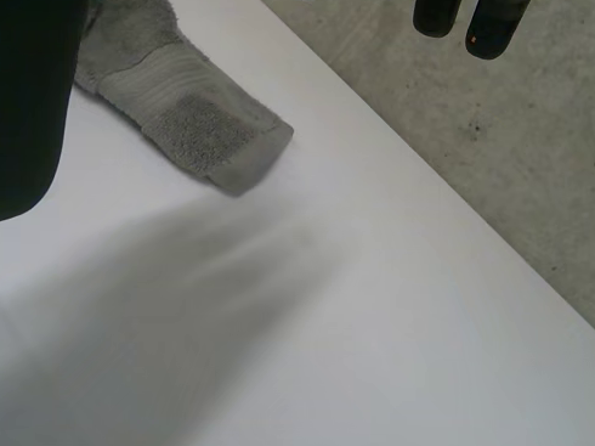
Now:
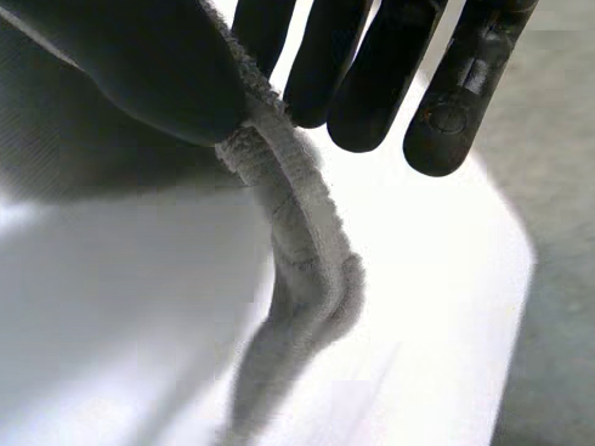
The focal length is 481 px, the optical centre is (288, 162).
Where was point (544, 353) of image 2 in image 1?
out of view
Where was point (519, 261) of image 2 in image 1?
out of view
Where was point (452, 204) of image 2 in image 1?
out of view
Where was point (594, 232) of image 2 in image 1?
out of view
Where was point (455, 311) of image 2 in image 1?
out of view
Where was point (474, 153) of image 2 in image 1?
out of view
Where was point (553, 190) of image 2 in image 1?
out of view
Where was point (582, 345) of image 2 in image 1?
out of view
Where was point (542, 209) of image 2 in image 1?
out of view
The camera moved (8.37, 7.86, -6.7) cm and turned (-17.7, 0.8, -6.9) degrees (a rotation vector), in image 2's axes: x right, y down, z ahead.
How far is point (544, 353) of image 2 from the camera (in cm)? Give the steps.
Same point in image 1: out of view, so can't triangulate
Estimated depth ~ 74.2 cm
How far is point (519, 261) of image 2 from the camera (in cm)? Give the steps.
Same point in image 1: out of view, so can't triangulate
Estimated depth ~ 62.6 cm
